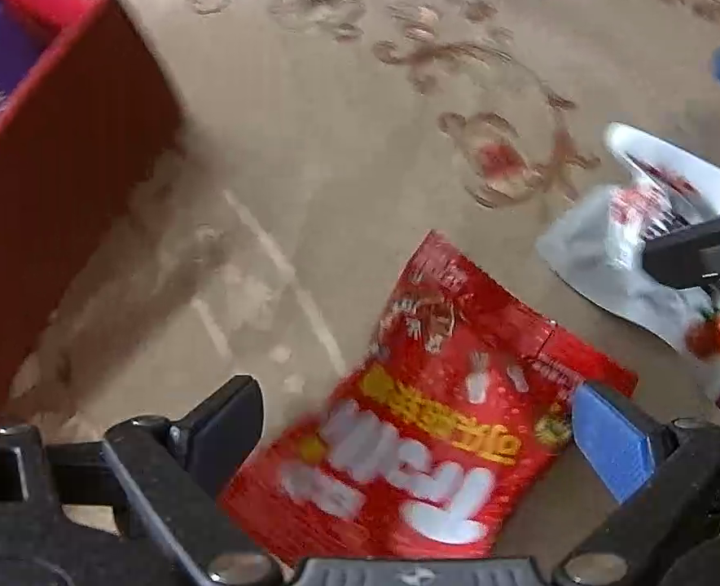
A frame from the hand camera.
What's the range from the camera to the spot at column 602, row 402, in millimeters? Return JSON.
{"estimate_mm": 120}
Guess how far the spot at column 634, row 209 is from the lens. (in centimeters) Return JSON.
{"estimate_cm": 16.7}
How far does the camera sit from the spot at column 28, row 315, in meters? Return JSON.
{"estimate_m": 0.184}
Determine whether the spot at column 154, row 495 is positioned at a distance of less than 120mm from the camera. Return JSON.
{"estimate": true}
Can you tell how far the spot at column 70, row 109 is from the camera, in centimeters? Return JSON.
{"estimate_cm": 15.6}
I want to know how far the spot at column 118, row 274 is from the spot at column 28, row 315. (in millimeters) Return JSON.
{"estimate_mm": 36}
